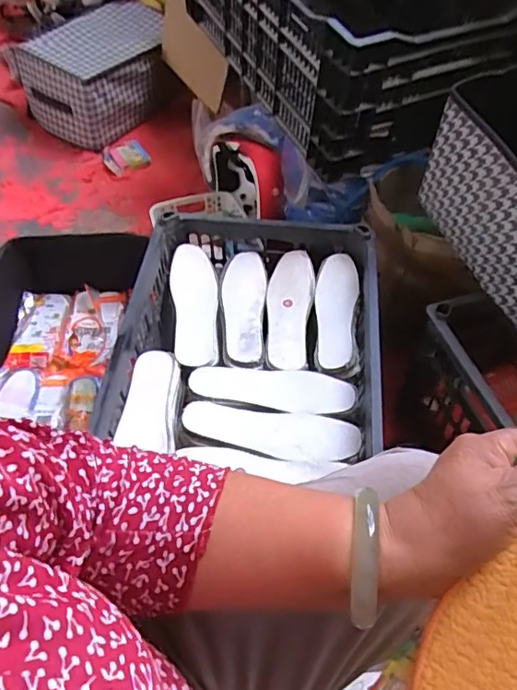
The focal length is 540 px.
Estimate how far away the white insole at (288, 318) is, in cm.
83.1
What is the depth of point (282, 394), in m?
0.742
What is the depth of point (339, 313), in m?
0.818
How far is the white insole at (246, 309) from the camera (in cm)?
83.6
